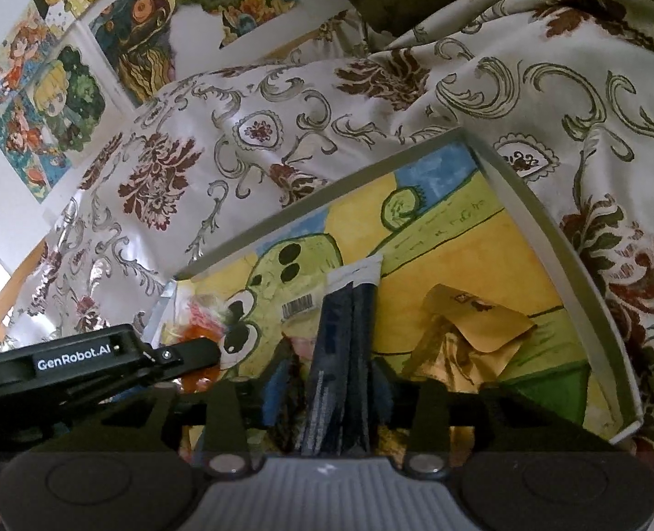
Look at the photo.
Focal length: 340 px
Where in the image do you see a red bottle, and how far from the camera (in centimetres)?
I can't answer that: there isn't a red bottle in the photo.
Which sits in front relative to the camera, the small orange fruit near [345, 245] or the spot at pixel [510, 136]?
I can't spot any small orange fruit.
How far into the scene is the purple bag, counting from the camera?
I can't see the purple bag here.
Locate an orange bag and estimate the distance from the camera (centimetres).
[194, 327], 33.0 centimetres
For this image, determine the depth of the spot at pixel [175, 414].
About 7.6 centimetres.
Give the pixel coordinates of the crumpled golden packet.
[474, 331]
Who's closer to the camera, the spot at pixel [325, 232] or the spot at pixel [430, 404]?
The spot at pixel [430, 404].
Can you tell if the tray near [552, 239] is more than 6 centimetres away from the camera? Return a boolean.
True
